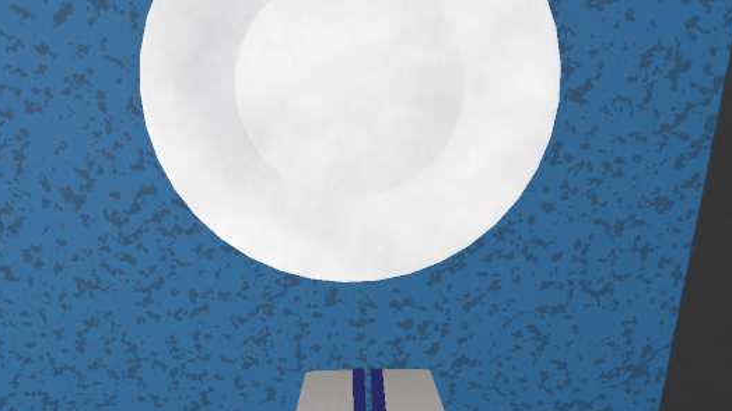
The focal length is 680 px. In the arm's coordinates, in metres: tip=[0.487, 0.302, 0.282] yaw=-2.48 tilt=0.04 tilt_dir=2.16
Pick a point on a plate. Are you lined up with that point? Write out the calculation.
Plate: at (350, 73)
Where the gripper would land: (354, 57)
Offset right in the picture: about -0.002 m
Offset up in the picture: about -0.009 m
Picture right, in the arm's axes = (cos(yaw), sin(yaw)) = (cos(-2.48), sin(-2.48)) = (-0.789, -0.614)
Picture up, in the arm's axes = (-sin(yaw), cos(yaw)) = (0.614, -0.789)
Move = offset right * picture right + offset up * picture up = -0.002 * (-0.789, -0.614) + (-0.009) * (0.614, -0.789) = (-0.004, 0.008) m
Target = tip + move = (0.487, 0.302) + (-0.004, 0.008) = (0.483, 0.310) m
Distance to move = sqrt((-0.004)^2 + 0.008^2) = 0.009 m
Lined up (within 0.02 m)? 0.009 < 0.02, so yes
